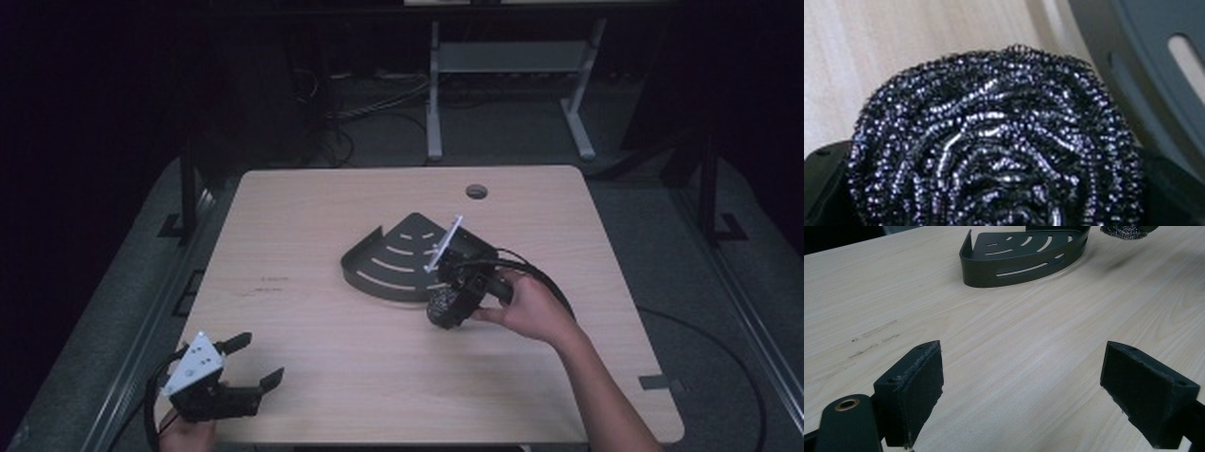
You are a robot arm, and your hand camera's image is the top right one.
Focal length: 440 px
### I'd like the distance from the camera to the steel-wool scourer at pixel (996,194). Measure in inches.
2.5 in.

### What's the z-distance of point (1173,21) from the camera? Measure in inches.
7.0 in.

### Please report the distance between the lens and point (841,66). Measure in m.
0.171 m.

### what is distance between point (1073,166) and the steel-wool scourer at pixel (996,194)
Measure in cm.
1.2 cm.

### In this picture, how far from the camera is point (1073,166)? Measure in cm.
6.7 cm.

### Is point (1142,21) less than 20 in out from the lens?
Yes.

